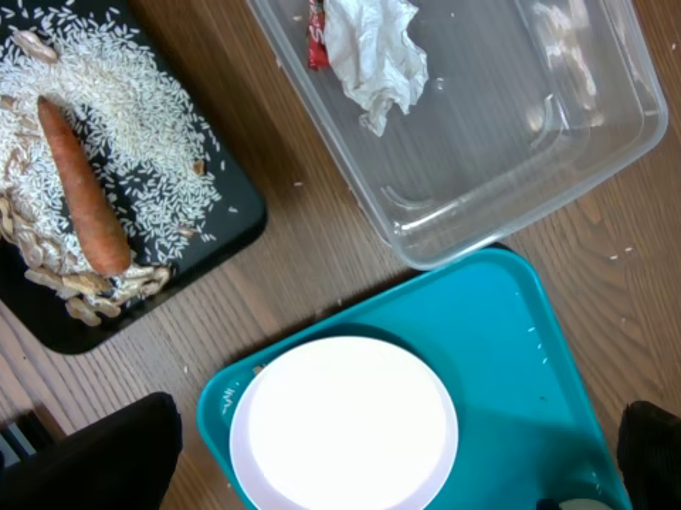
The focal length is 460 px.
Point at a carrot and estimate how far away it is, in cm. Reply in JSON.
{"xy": [98, 228], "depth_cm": 31.2}
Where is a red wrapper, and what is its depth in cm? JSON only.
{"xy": [319, 63], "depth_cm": 32.1}
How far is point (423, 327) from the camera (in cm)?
38.8
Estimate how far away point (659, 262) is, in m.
0.408
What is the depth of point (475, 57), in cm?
35.2
